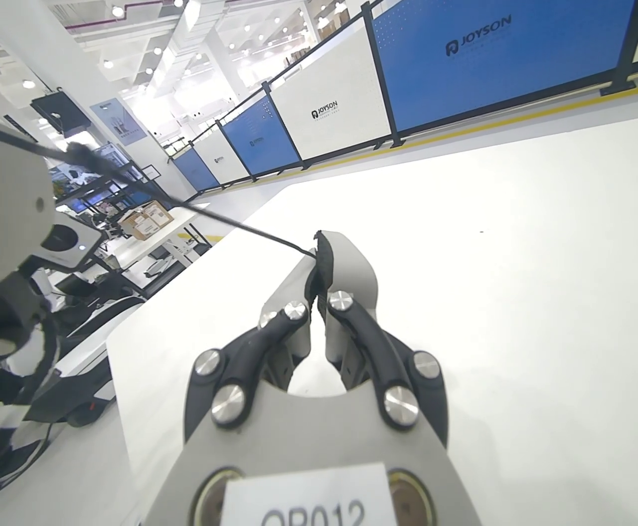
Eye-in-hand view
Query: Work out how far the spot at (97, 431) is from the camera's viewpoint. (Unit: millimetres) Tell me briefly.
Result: The spot at (97, 431) lies at roughly 1041mm from the camera.
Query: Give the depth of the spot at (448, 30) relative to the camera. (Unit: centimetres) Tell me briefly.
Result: The camera is separated from the spot at (448, 30) by 119.1cm.
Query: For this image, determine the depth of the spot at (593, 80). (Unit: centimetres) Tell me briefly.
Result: The depth of the spot at (593, 80) is 102.9cm.
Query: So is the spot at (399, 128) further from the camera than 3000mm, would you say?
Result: no
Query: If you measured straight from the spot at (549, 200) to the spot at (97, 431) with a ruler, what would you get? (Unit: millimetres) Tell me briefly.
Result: Between the spot at (549, 200) and the spot at (97, 431), the distance is 1827mm.
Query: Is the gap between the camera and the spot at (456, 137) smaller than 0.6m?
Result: no
